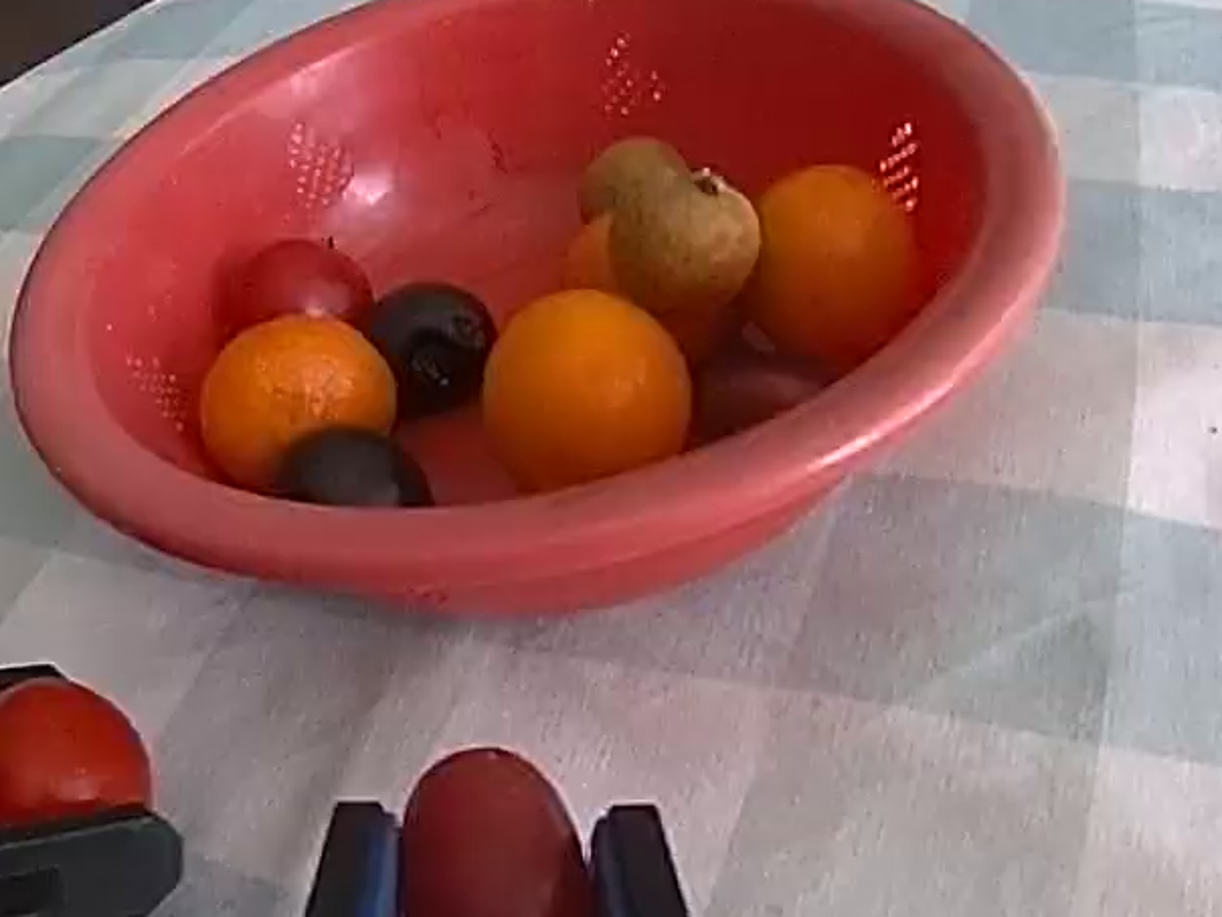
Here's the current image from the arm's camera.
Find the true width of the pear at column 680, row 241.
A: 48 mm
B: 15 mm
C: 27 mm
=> C
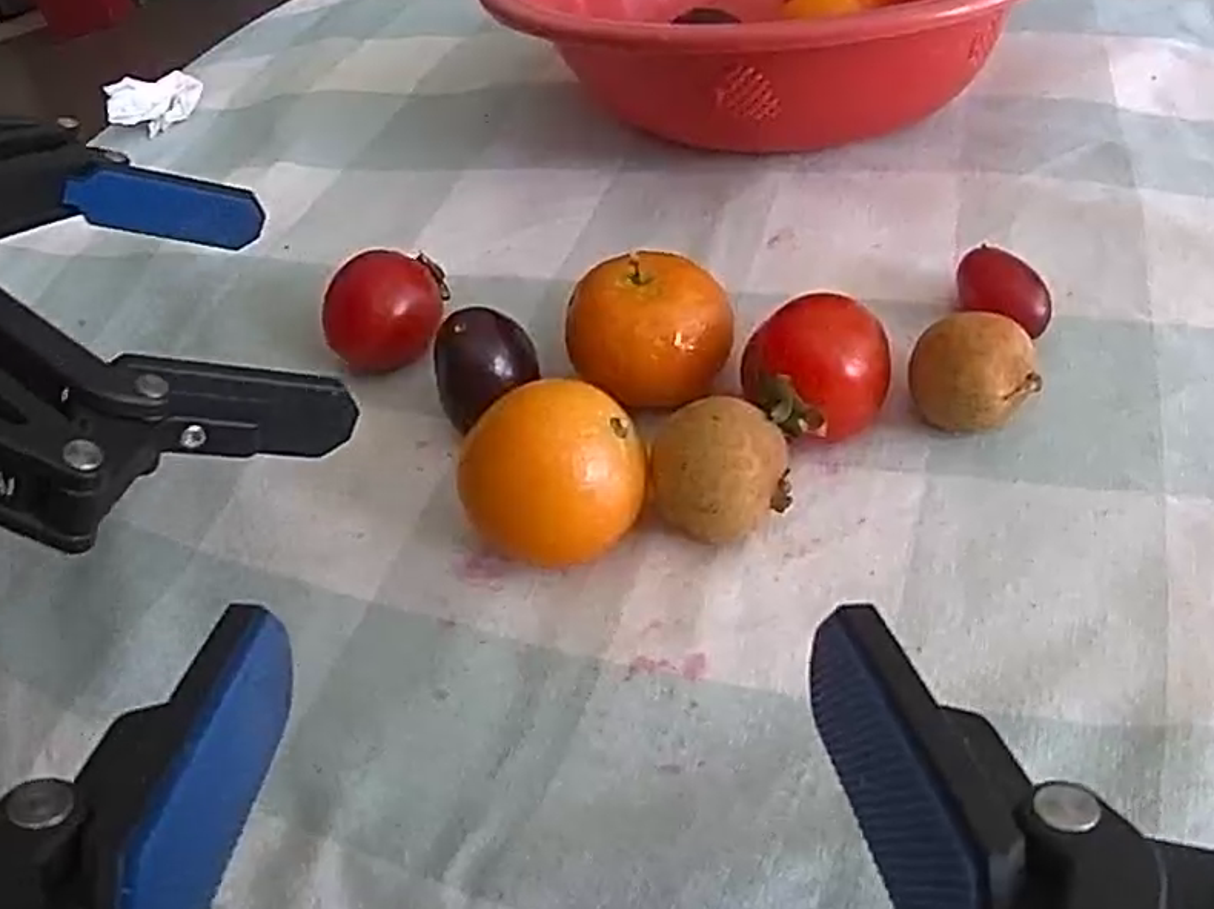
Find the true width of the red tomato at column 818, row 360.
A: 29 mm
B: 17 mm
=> A
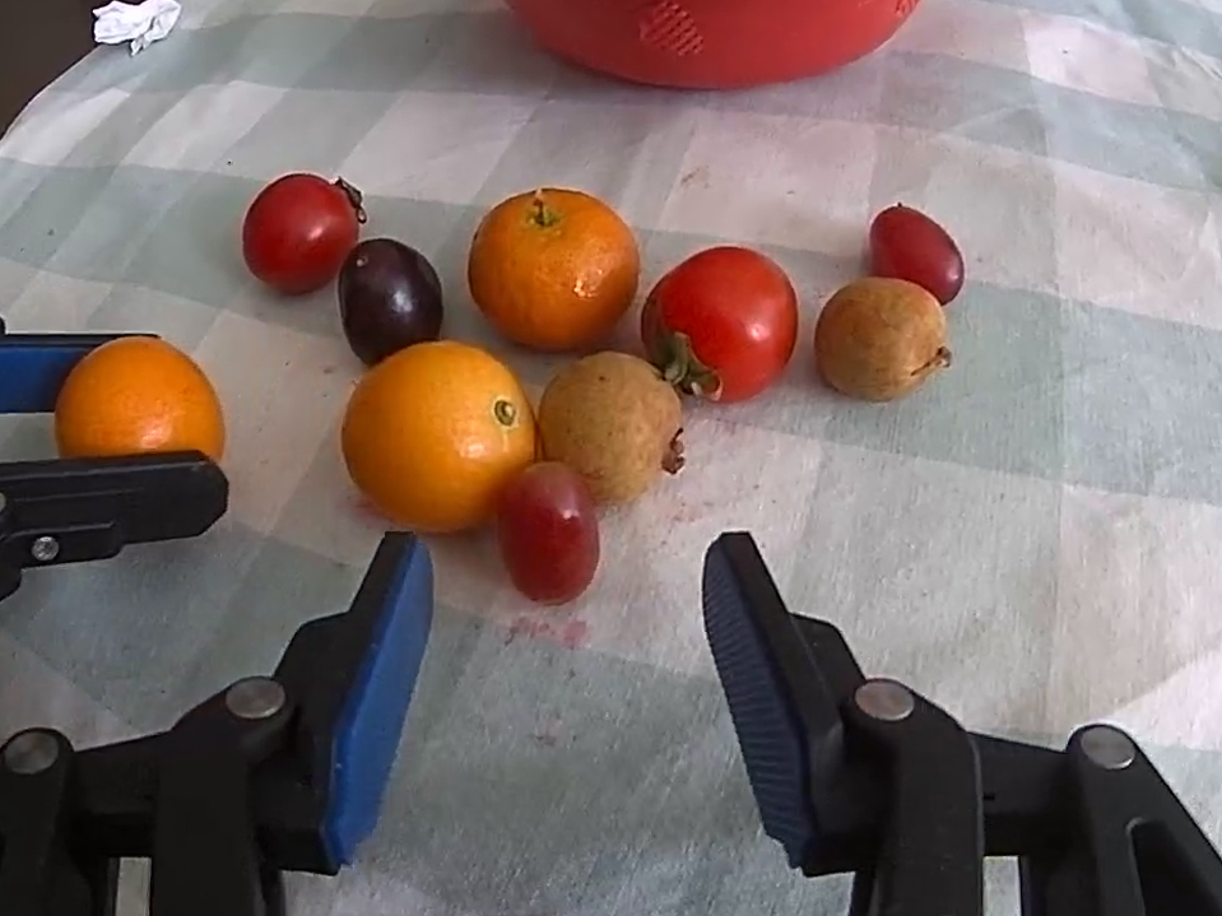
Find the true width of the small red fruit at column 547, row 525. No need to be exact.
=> 17 mm.
